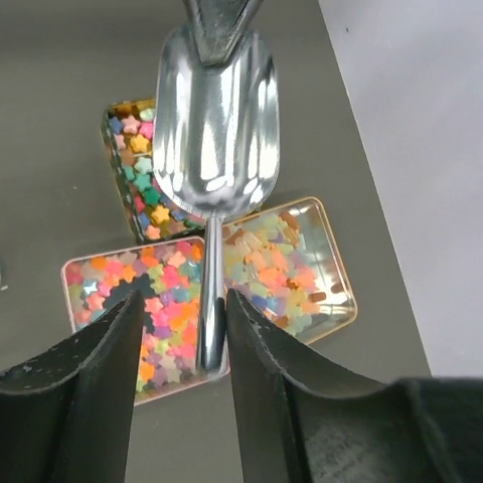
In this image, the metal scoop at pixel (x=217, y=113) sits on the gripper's right.
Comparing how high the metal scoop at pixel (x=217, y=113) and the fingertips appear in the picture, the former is higher.
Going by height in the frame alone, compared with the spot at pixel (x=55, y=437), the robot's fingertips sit higher.
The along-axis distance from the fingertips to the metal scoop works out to 3.6 inches.
